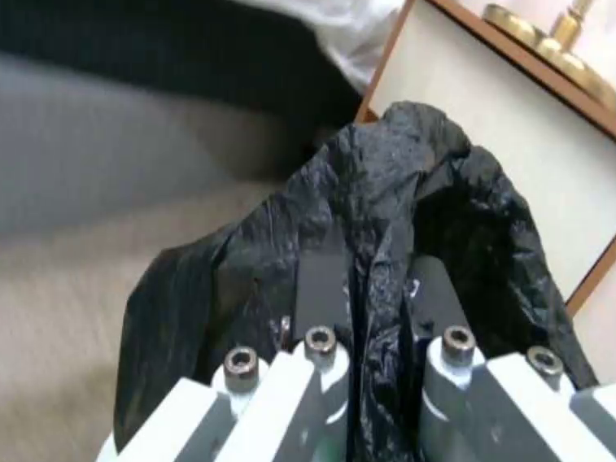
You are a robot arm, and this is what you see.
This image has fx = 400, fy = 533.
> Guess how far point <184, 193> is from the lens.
Somewhere near 0.708 metres.
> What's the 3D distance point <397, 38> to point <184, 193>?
Somewhere around 0.410 metres.
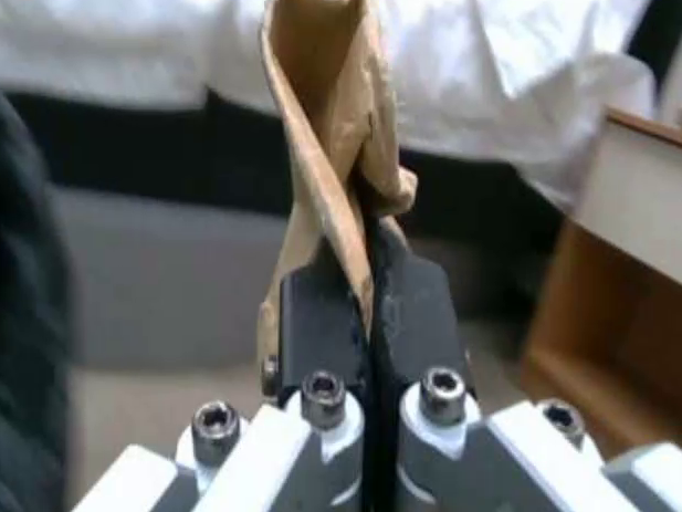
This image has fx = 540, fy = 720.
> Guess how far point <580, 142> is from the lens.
Somewhere near 1.103 metres.
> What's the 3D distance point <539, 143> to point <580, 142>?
Somewhere around 0.186 metres.
